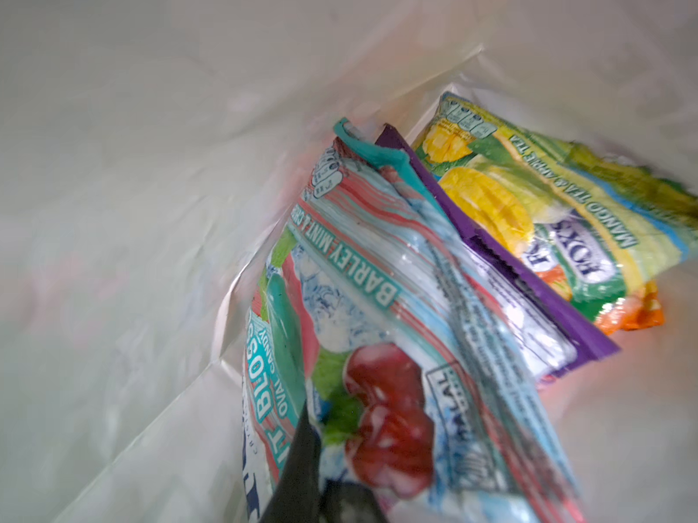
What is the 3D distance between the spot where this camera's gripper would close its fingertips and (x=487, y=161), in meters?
0.132

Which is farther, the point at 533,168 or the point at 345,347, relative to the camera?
the point at 533,168

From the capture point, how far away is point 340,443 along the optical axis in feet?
0.241

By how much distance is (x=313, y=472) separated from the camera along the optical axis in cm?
6.5

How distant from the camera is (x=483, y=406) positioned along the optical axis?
0.076 m

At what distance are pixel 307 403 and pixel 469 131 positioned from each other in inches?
5.72

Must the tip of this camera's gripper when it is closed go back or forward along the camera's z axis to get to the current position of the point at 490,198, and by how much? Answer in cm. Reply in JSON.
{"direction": "forward", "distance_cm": 4.0}

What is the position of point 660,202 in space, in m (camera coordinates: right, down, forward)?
(0.132, -0.024, 0.136)

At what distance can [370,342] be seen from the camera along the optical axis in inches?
3.41

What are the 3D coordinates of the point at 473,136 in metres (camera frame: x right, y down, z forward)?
(0.064, -0.061, 0.156)

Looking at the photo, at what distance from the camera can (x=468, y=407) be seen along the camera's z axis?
7.7cm

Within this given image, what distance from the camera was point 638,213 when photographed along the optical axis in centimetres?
13.3

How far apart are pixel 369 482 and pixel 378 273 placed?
4.9 centimetres

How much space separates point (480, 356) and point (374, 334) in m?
0.028

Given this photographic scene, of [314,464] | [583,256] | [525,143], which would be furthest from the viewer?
[525,143]

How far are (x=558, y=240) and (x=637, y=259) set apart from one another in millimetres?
27

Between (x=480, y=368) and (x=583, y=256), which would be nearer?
(x=480, y=368)

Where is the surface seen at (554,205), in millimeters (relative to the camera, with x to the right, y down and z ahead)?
(89, -23, 135)

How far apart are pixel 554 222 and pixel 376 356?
10.1cm

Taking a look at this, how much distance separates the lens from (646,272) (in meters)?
0.125

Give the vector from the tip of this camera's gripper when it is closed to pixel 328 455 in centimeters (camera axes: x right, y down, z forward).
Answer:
(0.4, -0.4, -2.6)

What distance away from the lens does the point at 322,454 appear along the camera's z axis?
7.1 cm

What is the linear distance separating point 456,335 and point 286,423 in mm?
63

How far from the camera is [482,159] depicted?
15.1cm

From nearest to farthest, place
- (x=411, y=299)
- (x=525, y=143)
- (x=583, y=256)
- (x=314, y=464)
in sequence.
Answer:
(x=314, y=464), (x=411, y=299), (x=583, y=256), (x=525, y=143)
